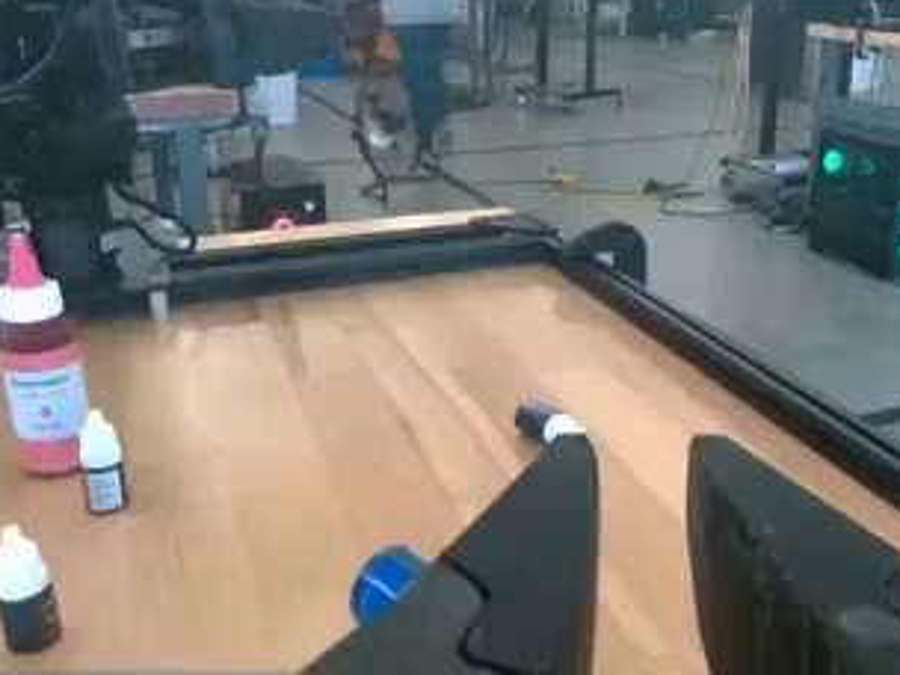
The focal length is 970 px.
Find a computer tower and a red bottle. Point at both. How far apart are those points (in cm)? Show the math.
Computer tower: at (880, 170), depth ≈ 336.3 cm
Red bottle: at (39, 356), depth ≈ 45.9 cm
Gap in the image plane ≈ 149.0 cm
Depth gap = 336.3 - 45.9 = 290.4 cm
Total distance = sqrt(gap in the image plane^2 + depth gap^2) = sqrt(149.0^2 + 290.4^2) = 326.4 cm
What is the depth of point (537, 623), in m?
0.067
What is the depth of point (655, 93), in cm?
468.4
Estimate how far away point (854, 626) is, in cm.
6.5
